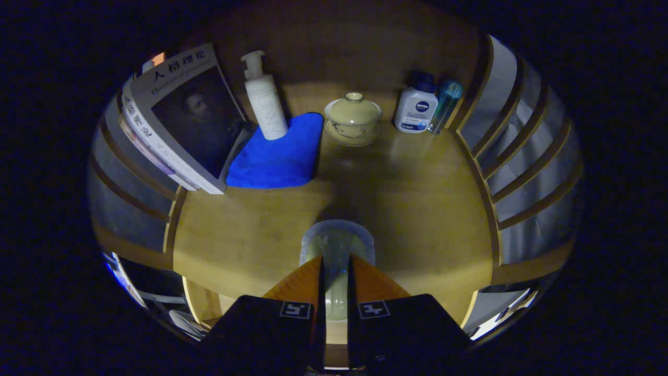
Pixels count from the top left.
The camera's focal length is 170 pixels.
From the lens, the countertop near column 417, row 209 is about 219 millimeters away.
Going straight from the countertop near column 417, row 209 to the blue cloth near column 279, row 154 covers 226 millimeters.
The blue cloth near column 279, row 154 appears at a camera distance of 251 millimeters.
The pale dish near column 336, row 243 appears at a camera distance of 151 millimeters.
The distance from the camera to point column 358, row 152 is 266 millimeters.
Relative to the camera, the lidded bowl near column 353, row 117 sits at a depth of 216 millimeters.
The pump bottle near column 265, row 99 has a depth from the camera of 199 millimeters.
